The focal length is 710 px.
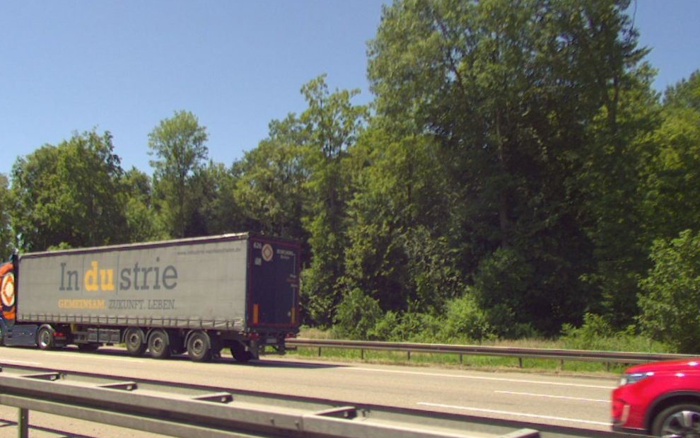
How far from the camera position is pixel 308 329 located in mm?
20505

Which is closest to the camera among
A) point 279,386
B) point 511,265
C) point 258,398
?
point 258,398

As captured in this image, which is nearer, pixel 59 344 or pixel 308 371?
pixel 308 371

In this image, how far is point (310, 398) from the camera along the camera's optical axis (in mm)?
12514

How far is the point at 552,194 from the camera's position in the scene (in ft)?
156

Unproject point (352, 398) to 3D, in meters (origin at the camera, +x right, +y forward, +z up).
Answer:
(0.05, 12.62, -3.15)

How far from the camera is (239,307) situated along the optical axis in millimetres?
21279

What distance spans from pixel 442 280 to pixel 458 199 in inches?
265

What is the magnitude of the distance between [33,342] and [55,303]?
240cm

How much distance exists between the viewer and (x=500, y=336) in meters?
44.4

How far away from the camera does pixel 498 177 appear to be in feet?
158

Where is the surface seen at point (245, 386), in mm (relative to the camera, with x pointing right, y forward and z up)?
(-2162, 14285, -3375)

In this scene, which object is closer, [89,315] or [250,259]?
[250,259]

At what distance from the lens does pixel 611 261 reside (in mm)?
46865

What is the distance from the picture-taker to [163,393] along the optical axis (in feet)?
40.6

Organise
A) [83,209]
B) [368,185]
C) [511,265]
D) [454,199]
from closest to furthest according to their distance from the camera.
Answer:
[511,265], [454,199], [368,185], [83,209]

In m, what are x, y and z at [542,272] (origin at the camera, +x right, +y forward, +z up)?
(12.15, 46.63, -3.38)

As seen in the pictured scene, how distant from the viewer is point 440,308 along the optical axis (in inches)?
1949

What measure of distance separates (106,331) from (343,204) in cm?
4461

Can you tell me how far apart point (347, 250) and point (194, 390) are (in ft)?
31.9

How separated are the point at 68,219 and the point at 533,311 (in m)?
51.2

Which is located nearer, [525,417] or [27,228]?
[525,417]

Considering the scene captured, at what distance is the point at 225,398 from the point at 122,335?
1388 centimetres
